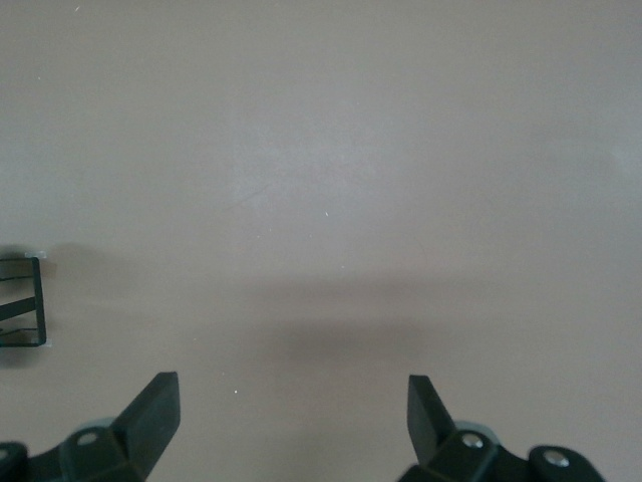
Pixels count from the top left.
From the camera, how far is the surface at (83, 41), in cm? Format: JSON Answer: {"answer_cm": 54.3}
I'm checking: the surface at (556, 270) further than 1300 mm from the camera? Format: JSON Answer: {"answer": false}
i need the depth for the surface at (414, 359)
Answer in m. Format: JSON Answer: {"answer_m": 0.576}
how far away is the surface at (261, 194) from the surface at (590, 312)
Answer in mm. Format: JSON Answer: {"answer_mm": 514}
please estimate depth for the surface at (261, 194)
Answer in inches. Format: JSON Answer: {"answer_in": 22.0}
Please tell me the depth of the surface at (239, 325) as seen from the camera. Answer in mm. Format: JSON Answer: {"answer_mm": 575}
